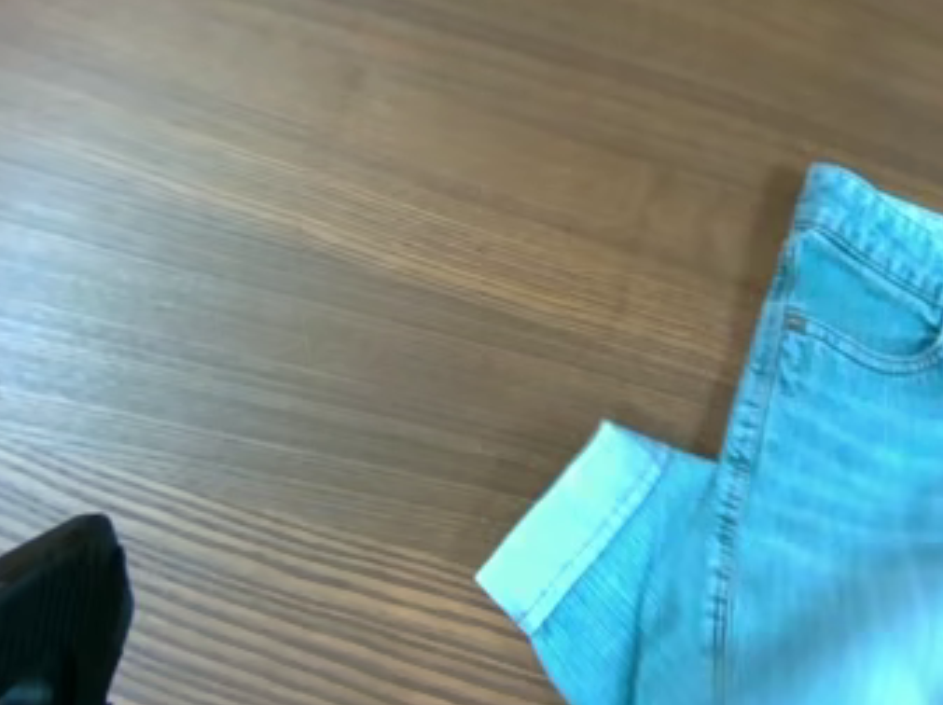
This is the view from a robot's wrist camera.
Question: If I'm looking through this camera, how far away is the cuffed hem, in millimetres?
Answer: ~401 millimetres

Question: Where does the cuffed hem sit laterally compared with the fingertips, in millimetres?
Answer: 5 millimetres to the left

